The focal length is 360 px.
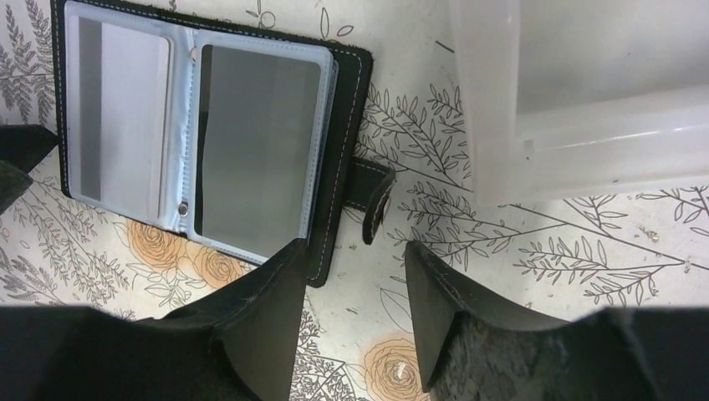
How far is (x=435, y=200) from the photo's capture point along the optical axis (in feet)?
0.475

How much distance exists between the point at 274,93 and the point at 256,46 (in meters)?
0.019

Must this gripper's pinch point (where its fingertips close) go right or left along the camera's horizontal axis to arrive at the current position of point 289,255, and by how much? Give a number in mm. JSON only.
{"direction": "left", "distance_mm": 22}

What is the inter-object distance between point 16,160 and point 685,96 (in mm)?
294

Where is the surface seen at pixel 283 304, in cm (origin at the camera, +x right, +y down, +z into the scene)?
(-2.1, 2.9, 10.3)

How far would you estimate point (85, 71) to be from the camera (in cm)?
16.6

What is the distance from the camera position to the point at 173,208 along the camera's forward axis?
176mm

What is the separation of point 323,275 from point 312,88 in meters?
0.080

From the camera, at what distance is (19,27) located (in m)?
0.187

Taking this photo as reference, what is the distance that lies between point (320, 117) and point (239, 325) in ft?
0.295

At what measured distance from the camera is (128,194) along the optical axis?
17.7 cm

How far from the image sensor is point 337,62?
0.444ft

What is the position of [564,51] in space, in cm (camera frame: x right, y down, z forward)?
(6.9, -5.1, 12.0)

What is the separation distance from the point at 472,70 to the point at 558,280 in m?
0.107

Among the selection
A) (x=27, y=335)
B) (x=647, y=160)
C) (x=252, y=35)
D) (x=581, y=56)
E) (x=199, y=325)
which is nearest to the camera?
(x=27, y=335)

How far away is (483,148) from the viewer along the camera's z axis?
83mm

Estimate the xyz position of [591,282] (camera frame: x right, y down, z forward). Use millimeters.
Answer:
(88, 29, 135)

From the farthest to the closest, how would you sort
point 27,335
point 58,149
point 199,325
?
point 58,149
point 199,325
point 27,335

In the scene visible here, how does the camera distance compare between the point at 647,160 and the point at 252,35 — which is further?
the point at 252,35

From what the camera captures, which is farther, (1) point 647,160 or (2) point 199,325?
(1) point 647,160

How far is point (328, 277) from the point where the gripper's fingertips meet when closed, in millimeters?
26

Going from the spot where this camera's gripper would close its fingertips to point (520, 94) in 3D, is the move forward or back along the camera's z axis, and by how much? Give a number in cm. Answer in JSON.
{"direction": "back", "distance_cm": 2.3}

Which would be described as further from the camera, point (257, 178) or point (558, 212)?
point (257, 178)

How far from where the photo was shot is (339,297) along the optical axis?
6.60 inches

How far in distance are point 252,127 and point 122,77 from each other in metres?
0.069

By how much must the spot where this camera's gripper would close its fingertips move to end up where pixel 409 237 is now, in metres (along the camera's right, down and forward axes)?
(0.022, -0.004, 0.002)

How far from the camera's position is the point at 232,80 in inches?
5.74
